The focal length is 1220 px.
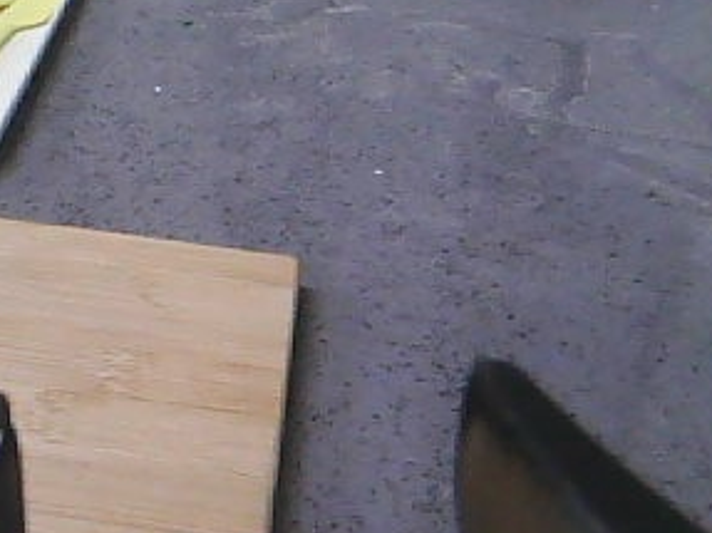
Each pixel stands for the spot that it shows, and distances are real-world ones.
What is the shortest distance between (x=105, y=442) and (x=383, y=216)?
0.607 feet

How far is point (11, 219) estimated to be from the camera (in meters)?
0.463

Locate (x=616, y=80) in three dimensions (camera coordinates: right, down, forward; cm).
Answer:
(13.2, -9.5, 63.2)

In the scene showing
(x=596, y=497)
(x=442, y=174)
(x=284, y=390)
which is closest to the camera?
(x=596, y=497)

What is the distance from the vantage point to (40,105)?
537 millimetres

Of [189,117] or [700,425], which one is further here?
[189,117]

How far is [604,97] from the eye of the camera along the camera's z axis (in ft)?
2.016

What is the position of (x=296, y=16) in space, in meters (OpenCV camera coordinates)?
(-0.032, -0.136, 0.655)

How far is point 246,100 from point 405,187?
9.6 centimetres

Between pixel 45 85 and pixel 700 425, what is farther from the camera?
pixel 45 85

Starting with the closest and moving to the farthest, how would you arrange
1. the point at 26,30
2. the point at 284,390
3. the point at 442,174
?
the point at 284,390, the point at 442,174, the point at 26,30

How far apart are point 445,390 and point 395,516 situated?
2.44 inches

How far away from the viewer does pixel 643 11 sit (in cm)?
71.2

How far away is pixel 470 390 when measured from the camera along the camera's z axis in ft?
0.374

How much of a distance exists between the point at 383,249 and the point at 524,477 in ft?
1.261

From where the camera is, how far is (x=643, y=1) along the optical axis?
726 mm

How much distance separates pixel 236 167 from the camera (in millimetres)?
516

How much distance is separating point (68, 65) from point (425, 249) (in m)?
0.208

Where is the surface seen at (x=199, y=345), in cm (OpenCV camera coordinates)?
(-5.0, 2.5, 39.0)

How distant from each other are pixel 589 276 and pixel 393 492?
0.487 ft

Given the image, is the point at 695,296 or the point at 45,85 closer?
the point at 695,296

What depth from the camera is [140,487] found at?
0.338 metres

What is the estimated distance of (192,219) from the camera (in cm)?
47.9
